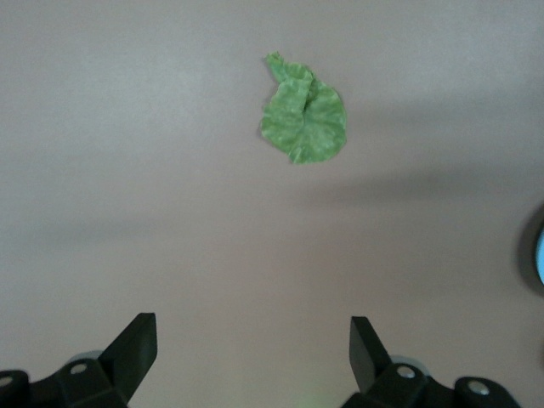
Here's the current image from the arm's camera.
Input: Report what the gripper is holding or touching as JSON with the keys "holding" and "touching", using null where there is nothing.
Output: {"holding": null, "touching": null}
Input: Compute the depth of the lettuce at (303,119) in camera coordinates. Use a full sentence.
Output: The lettuce at (303,119) lies at roughly 43.0 cm from the camera.
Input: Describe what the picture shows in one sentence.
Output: A crinkled green leaf lies on a plain, pale surface beyond two black gripper fingers, with part of a blue object at the right edge.
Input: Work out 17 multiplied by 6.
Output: 102
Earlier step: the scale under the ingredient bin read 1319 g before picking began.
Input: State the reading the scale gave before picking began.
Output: 1319 g
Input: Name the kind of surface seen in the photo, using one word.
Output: Tabletop
